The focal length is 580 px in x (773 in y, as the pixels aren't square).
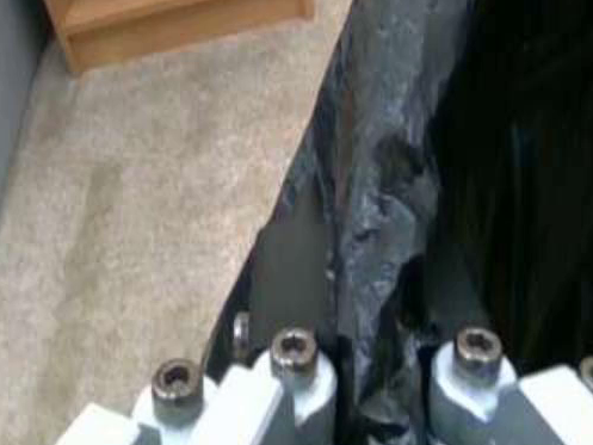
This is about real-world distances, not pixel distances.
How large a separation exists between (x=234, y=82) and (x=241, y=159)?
0.447ft

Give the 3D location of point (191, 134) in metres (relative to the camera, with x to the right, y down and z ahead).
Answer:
(-0.141, -0.089, 0.784)

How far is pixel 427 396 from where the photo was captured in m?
0.092

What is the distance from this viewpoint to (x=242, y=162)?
729mm

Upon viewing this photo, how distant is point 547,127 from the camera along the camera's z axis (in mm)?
193

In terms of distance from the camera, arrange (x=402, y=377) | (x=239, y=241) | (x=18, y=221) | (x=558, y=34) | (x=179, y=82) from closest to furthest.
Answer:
1. (x=402, y=377)
2. (x=558, y=34)
3. (x=239, y=241)
4. (x=18, y=221)
5. (x=179, y=82)

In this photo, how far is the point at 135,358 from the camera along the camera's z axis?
1.902ft

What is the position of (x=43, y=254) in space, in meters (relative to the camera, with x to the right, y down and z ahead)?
(-0.302, 0.029, 0.693)

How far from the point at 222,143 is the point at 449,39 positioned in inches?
25.80

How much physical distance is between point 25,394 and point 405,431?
1.891 feet

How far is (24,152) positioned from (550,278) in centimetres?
78.6

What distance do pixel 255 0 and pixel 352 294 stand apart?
2.744 feet

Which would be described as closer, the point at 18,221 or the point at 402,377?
the point at 402,377

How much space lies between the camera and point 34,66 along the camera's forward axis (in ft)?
3.021

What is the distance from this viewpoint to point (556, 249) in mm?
205

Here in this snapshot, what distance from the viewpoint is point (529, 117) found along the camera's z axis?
0.622 ft

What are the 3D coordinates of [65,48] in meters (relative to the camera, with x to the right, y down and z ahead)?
(-0.362, -0.204, 0.903)

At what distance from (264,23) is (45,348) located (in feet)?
1.628

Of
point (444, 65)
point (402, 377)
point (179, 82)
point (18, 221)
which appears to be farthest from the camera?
point (179, 82)

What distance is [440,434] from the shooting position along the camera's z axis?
0.090 meters

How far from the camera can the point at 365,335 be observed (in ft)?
0.303

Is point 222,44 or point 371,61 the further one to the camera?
point 222,44
